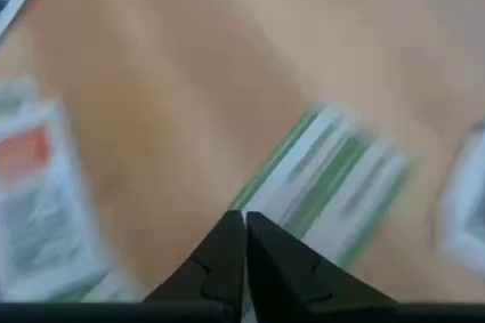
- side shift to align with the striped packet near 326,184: Right 3 cm
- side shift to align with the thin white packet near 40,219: Left 6 cm
